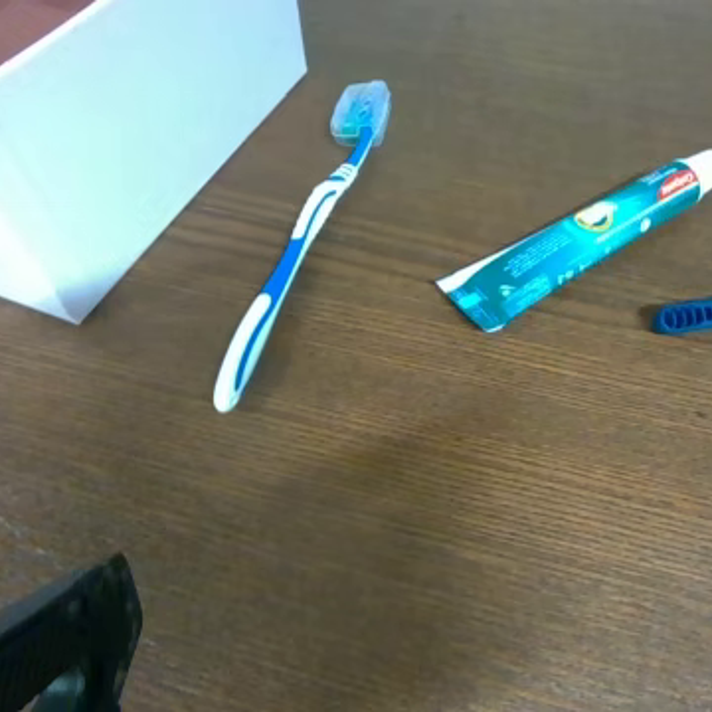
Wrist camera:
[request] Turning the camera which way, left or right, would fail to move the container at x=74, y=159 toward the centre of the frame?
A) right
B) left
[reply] A)
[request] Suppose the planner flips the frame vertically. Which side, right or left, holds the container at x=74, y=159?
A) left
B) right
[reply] A)
